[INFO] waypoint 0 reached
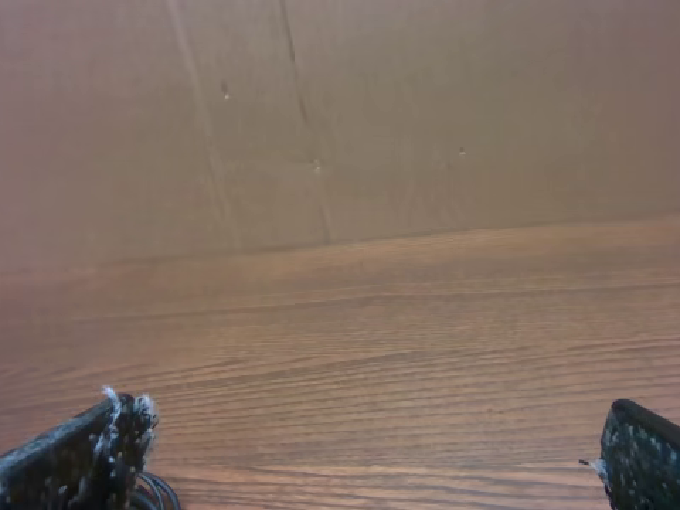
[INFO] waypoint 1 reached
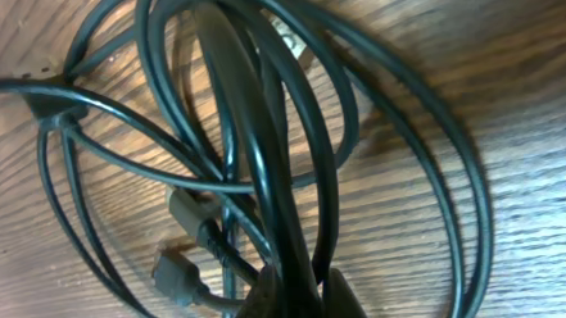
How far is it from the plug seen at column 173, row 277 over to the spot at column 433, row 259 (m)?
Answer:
0.108
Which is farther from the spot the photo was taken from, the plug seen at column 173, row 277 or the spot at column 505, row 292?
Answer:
plug seen at column 173, row 277
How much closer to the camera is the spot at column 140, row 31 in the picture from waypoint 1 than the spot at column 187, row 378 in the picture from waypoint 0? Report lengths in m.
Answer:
0.319
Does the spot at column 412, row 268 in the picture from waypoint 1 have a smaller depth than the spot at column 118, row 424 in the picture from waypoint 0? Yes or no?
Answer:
No.
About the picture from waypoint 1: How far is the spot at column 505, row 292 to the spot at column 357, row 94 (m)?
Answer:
0.070
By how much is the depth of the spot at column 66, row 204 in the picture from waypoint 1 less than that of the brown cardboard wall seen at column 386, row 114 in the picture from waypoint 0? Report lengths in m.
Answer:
0.373
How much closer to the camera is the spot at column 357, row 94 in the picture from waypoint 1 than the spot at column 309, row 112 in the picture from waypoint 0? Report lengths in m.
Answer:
0.489
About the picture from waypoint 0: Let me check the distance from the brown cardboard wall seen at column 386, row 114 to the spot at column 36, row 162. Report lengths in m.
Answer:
0.520
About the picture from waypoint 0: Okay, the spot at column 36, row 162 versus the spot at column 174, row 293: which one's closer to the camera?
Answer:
spot at column 174, row 293
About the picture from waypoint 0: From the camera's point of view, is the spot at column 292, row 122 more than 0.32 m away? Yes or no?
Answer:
Yes.
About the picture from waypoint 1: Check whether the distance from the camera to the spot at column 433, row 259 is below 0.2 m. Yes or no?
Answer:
Yes.
